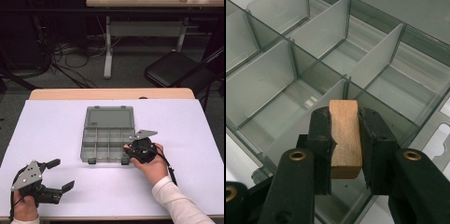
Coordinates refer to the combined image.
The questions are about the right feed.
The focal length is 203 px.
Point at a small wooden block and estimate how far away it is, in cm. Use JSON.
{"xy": [345, 137], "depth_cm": 8.5}
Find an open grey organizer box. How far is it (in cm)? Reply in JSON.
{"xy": [269, 88], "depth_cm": 14.7}
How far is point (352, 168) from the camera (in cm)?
8.2
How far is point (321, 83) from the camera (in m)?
0.143
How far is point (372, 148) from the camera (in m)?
0.069
